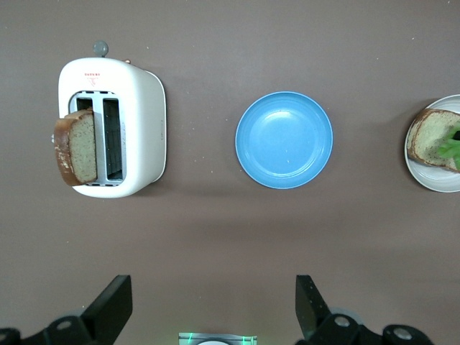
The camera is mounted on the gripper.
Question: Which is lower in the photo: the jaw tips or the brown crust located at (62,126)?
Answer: the jaw tips

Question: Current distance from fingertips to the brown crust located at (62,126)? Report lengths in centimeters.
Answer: 32.7

